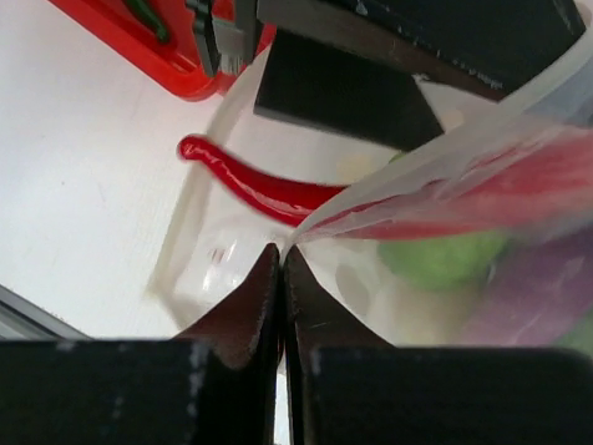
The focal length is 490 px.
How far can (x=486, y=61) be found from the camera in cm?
12.9

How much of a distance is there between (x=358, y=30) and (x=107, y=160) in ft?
1.068

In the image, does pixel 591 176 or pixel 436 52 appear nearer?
pixel 436 52

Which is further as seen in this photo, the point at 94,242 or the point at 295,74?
the point at 94,242

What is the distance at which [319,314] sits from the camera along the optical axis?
10.1cm

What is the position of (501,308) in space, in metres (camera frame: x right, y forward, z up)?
(0.131, 0.328, -0.054)

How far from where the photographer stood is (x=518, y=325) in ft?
1.089

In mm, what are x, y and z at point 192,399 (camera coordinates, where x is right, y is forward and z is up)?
(-7, 35, -12)

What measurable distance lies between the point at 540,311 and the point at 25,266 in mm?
399

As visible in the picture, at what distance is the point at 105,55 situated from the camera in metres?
0.403

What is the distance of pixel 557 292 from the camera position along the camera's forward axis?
324 millimetres

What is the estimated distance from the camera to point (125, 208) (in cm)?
39.7

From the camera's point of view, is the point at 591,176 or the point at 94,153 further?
the point at 94,153

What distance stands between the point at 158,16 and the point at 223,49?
0.257 metres

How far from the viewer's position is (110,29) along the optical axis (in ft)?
1.072

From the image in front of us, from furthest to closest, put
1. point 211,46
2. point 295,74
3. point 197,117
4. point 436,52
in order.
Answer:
point 197,117 > point 295,74 > point 211,46 > point 436,52

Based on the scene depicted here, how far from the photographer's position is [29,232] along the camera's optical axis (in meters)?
0.416

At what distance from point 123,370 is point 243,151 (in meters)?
0.351

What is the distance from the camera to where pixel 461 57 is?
0.126 metres

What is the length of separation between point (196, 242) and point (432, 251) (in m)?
0.183

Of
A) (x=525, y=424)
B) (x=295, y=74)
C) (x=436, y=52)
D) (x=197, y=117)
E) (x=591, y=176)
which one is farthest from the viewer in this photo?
(x=197, y=117)

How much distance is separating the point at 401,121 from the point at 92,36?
0.996ft

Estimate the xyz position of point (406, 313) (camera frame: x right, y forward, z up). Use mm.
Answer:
(72, 336, -59)
